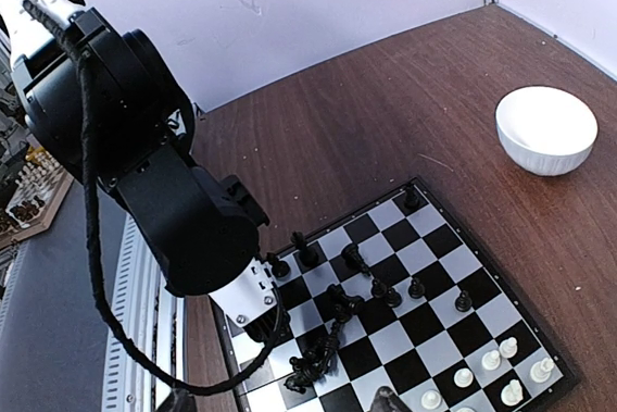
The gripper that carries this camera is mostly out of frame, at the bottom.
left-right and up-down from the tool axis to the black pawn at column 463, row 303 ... right 16.2 cm and down 10.4 cm
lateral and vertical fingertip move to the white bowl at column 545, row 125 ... right 32.3 cm and up 3.7 cm
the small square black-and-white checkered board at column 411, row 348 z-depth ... 28.9 cm
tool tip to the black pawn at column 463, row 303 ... 25.5 cm
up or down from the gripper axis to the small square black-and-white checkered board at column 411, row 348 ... down
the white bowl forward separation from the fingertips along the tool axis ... 30.3 cm
